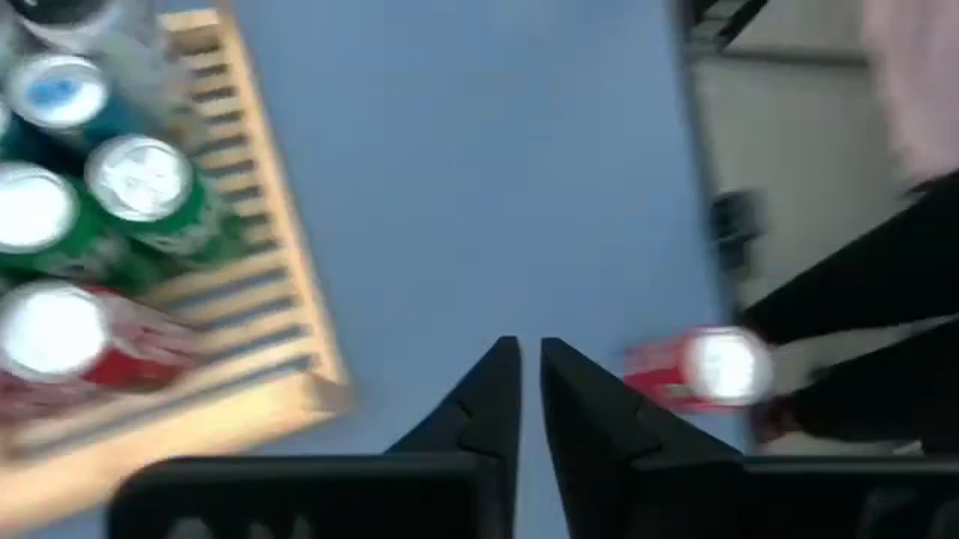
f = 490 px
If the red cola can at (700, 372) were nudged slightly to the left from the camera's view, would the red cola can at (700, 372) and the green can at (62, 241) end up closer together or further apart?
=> Closer together.
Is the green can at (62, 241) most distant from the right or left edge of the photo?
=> Right.
